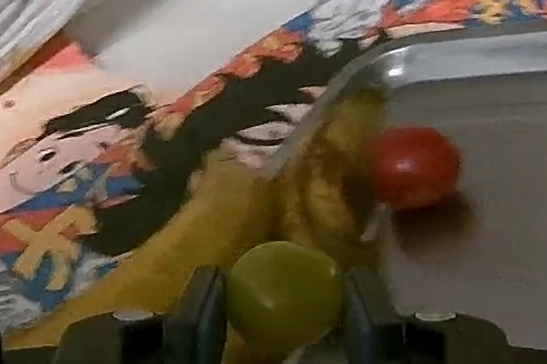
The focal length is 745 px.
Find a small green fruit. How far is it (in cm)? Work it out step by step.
Location: (281, 291)
Opposite edges: (252, 249), (316, 343)
Apparent span = √((316 - 252)² + (343 - 249)²) = 114 px
Real span ≈ 2.2 cm
Distance from the camera = focal length × real span / apparent span = 745 × 2.2 / 114 = 14.4 cm
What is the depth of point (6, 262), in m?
0.306
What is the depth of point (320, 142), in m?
0.267
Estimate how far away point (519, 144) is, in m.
0.265
